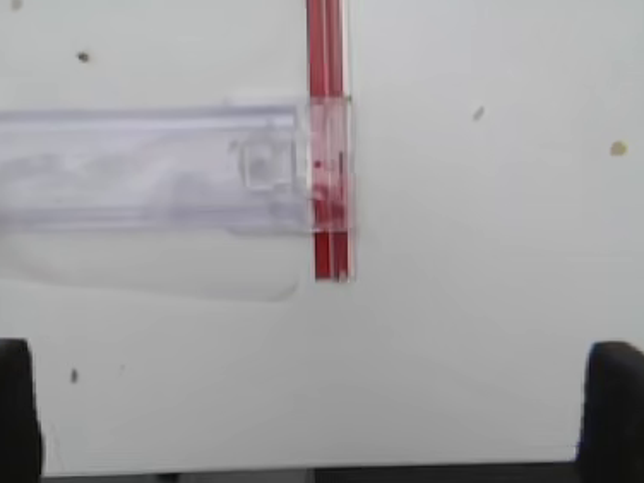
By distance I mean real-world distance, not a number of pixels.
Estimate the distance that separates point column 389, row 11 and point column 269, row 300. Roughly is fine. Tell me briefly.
Around 9 centimeters, point to point.

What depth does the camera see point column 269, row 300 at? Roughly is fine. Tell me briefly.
Close to 25 centimeters.

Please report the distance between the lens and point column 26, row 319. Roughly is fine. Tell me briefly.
25 centimeters from the camera.

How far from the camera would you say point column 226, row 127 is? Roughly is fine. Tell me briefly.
Estimated at 24 centimeters.

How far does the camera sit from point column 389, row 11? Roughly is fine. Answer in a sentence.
It's 24 centimeters away.

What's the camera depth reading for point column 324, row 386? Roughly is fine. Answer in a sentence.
I'd say 26 centimeters.

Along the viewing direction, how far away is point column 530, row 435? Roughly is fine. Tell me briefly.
About 26 centimeters from the camera.

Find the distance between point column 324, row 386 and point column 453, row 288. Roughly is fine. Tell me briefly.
Somewhere around 5 centimeters.

